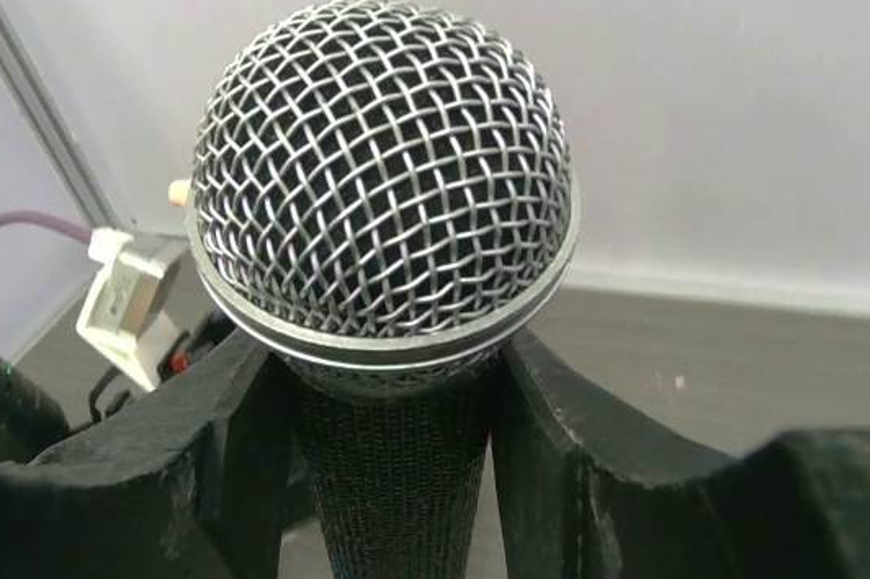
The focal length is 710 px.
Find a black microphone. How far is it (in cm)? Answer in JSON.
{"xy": [385, 200], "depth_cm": 7.9}
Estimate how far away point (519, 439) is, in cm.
11.0
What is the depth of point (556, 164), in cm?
9.0
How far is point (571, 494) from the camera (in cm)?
7.6
